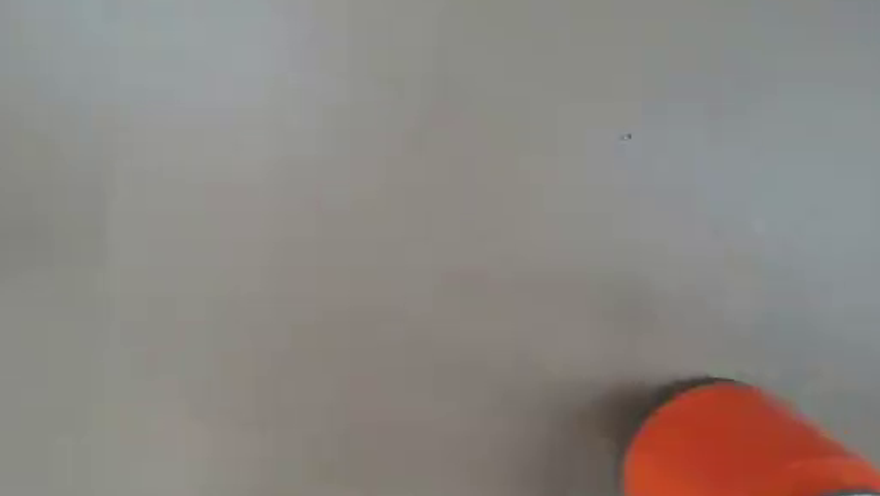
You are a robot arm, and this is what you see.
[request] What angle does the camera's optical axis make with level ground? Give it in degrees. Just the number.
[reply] 82
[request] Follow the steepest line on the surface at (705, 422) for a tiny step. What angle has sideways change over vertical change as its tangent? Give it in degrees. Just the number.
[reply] 3
